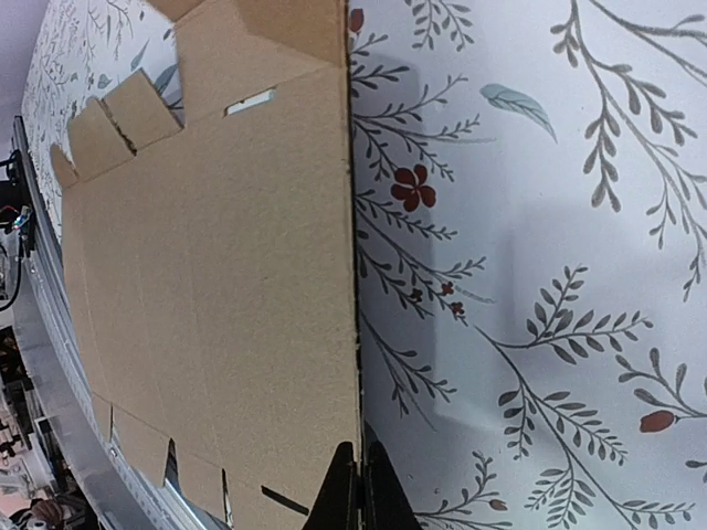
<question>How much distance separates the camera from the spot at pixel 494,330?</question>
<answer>4.0 in.</answer>
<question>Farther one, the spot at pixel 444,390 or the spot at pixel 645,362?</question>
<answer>The spot at pixel 444,390.</answer>
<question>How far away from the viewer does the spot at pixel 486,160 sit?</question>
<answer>3.8 in.</answer>
